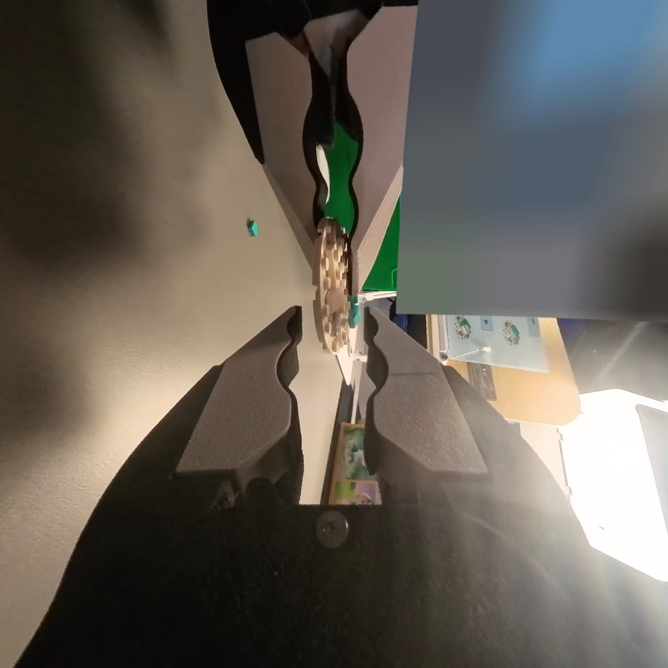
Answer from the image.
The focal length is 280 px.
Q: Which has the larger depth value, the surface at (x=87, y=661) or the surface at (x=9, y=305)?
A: That would be the surface at (x=9, y=305).
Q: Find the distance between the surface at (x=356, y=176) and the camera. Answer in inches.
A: Depth: 4.4 in.
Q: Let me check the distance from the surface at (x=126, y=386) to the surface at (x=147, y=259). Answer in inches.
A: They're about 2.1 in apart.
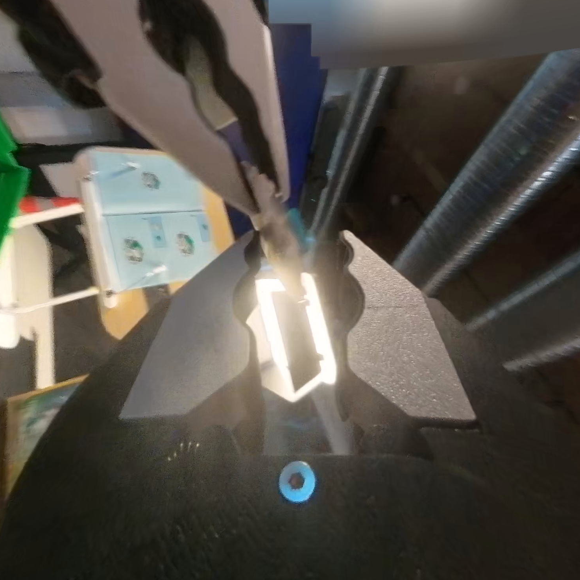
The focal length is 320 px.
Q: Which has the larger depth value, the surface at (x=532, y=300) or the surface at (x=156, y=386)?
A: That would be the surface at (x=532, y=300).
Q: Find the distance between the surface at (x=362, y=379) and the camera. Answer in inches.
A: Depth: 2.8 in.
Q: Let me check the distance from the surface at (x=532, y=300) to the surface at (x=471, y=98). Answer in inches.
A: They're about 60.0 in apart.
